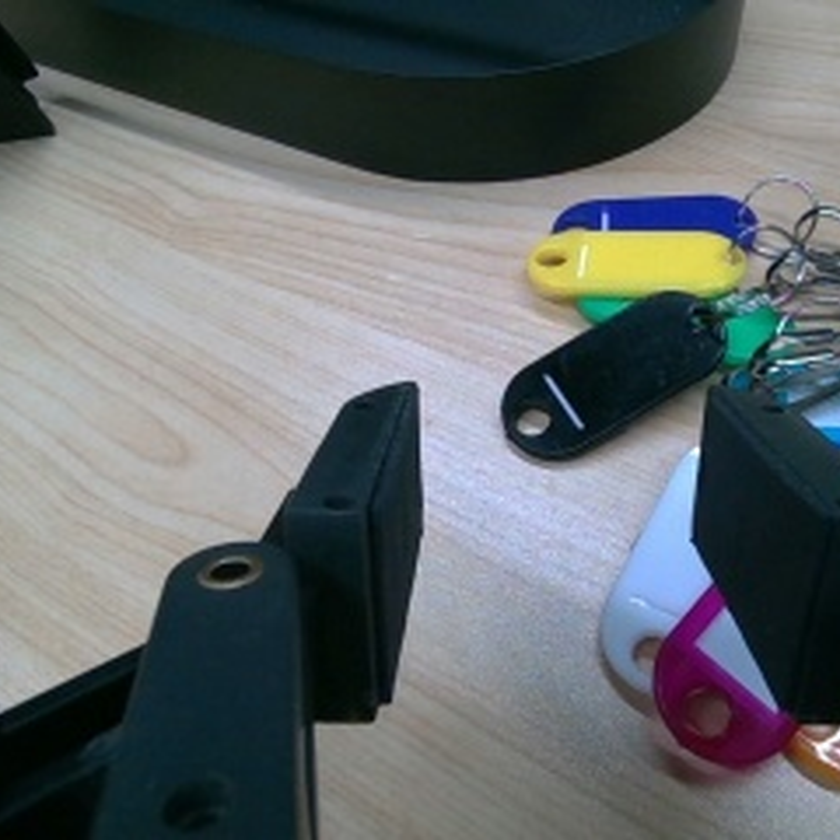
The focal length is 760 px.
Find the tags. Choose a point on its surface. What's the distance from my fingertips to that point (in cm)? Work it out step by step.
Where the fingertips would meet: at (559, 464), depth ~ 11.2 cm
Tags: at (617, 376), depth ~ 14.7 cm
Forward = object depth - fingertip depth = 14.7 - 11.2 = 3.5 cm
Right of the fingertips ~ 1.4 cm
Down from the fingertips ~ -1.5 cm
Distance = sqrt(forward**2 + right**2 + down**2) = sqrt(3.5**2 + 1.4**2 + (-1.5)**2) = 4.1 cm
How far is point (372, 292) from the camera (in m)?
0.18
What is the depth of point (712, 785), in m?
0.11
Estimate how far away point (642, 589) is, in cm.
12.3
